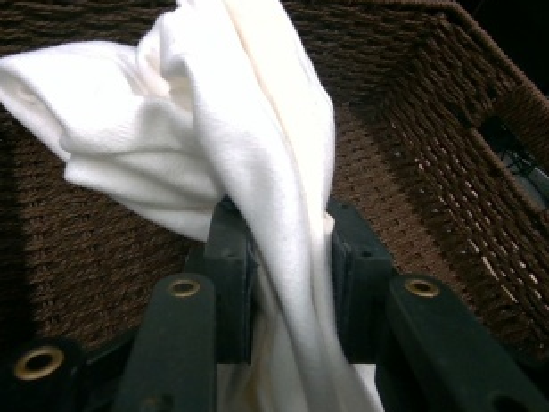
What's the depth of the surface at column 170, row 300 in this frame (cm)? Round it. Roughly 6 cm
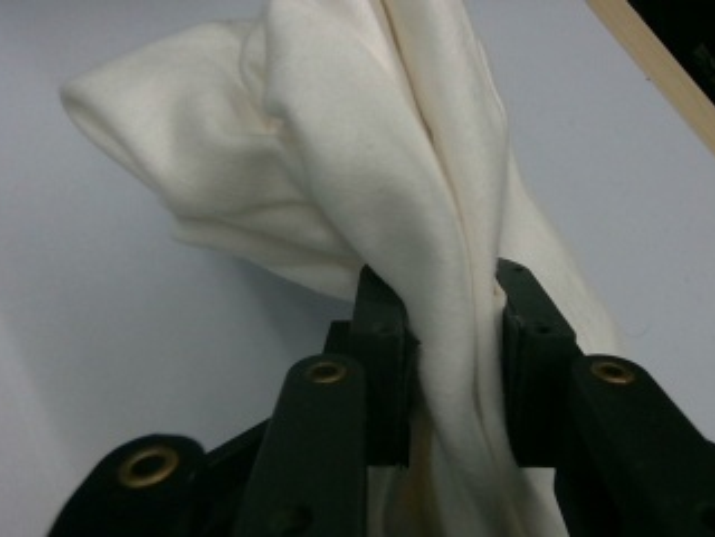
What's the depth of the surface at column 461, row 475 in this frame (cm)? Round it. Roughly 8 cm
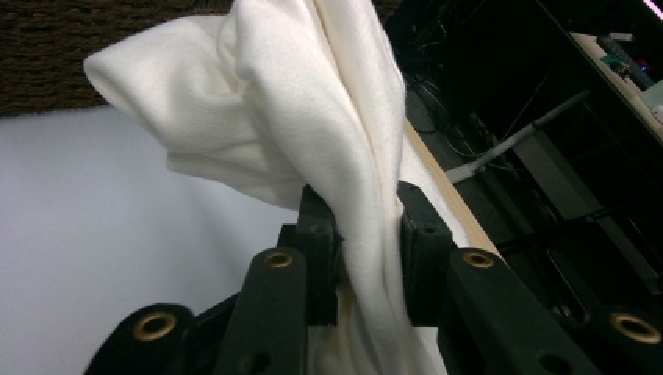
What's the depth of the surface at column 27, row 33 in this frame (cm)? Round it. Roughly 19 cm
